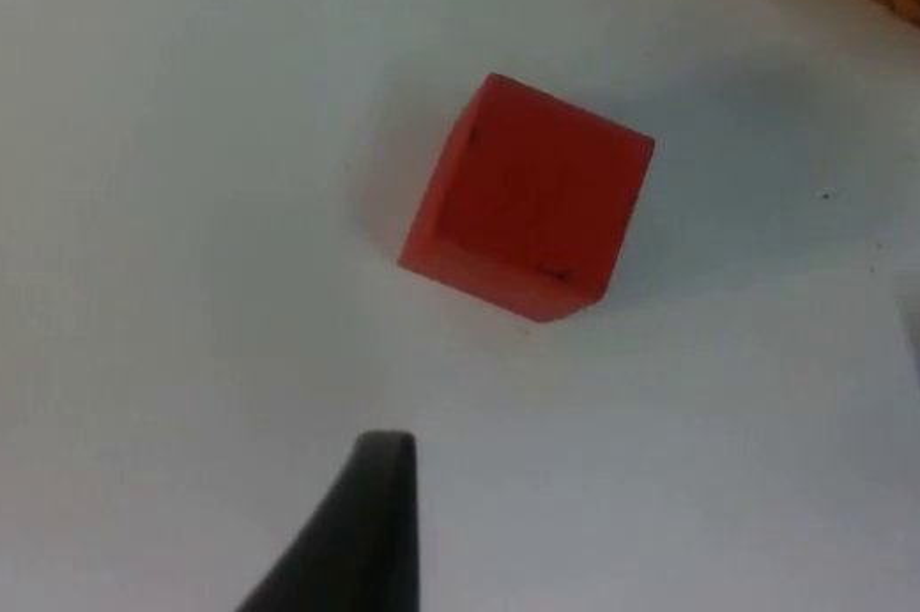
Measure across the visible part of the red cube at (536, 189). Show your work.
Actual span ~ 6.2 cm
Endpoints: (491, 301), (571, 105)
Span in the image = sqrt((571 - 491)**2 + (301 - 105)**2) = 212 px
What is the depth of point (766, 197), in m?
0.351
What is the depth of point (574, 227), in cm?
28.1
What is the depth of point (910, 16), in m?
0.372
